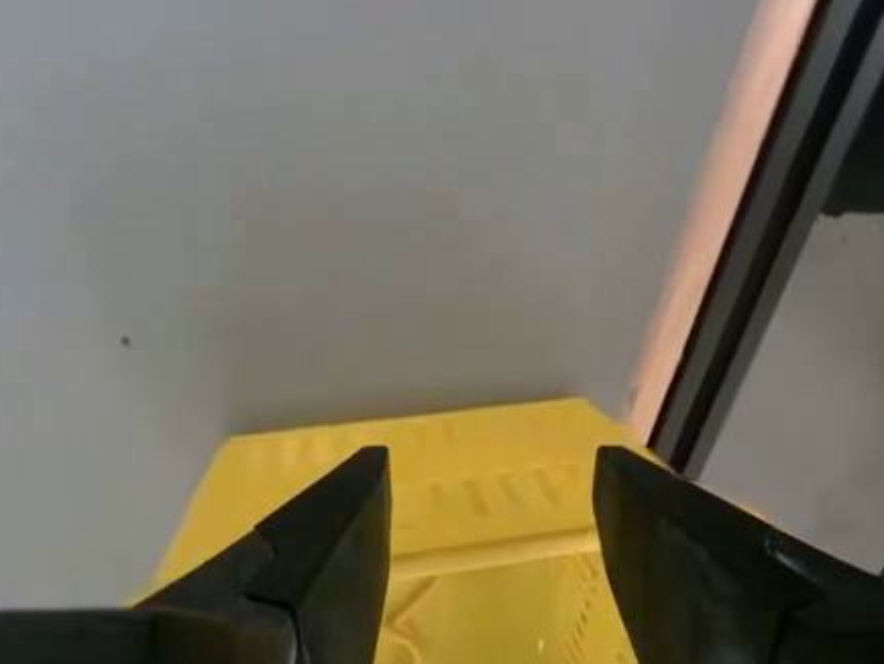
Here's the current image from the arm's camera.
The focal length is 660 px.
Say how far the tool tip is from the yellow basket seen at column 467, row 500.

around 0.02m

